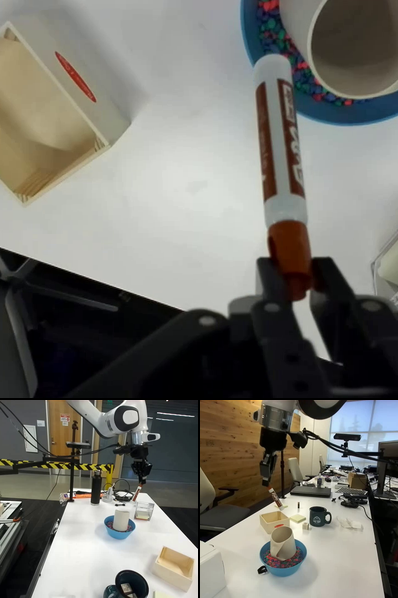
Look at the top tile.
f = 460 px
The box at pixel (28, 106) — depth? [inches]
19.2

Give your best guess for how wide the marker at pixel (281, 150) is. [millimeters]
16

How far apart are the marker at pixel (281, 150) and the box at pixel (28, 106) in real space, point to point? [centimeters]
39.0

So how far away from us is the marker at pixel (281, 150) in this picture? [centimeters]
18.6

